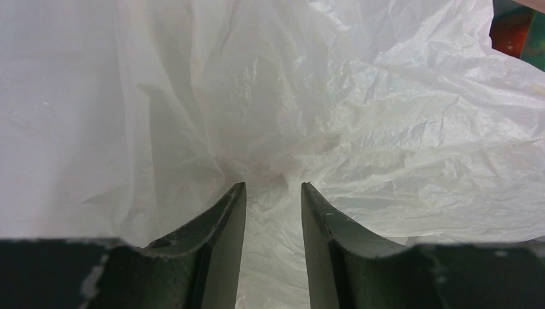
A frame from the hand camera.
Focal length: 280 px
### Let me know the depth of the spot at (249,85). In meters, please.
approx. 0.167 meters

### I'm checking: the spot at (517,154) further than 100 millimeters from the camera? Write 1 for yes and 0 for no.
1

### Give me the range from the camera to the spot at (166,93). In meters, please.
approx. 0.163 meters

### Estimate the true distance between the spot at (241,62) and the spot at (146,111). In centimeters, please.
approx. 6.2 centimeters

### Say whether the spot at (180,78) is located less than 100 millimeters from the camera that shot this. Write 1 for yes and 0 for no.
0

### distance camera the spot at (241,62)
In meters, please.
approx. 0.166 meters

